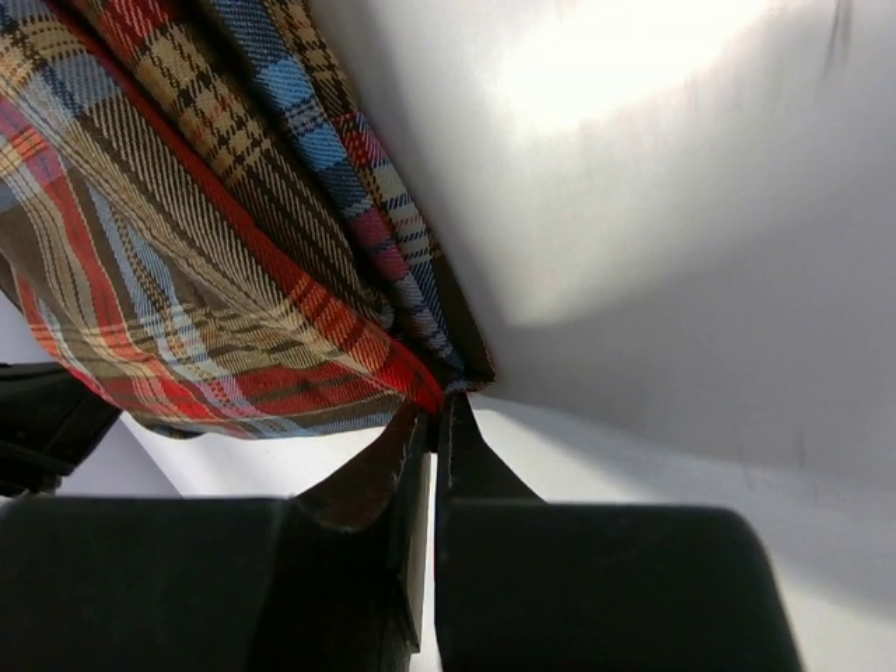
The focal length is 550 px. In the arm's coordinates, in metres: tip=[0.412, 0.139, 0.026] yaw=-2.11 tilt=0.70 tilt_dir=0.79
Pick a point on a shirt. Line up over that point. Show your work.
Shirt: pixel (182, 252)
Spot straight below the gripper: (458, 385)
Offset right in the image ≈ -0.046 m
Offset up in the image ≈ 0.045 m
Image right, in the arm's axes = (cos(yaw), sin(yaw)) = (cos(-2.11), sin(-2.11)) = (-0.513, -0.858)
Image up, in the arm's axes = (-sin(yaw), cos(yaw)) = (0.858, -0.513)
Move = offset right × image right + offset up × image up = -0.046 × (-0.513, -0.858) + 0.045 × (0.858, -0.513) = (0.062, 0.016) m
Goal = tip + move = (0.412, 0.139) + (0.062, 0.016) = (0.474, 0.155) m
Length of the move = √(0.062² + 0.016²) = 0.064 m
Lined up to begin with (within 0.02 m)? 0.064 ≥ 0.02, so no
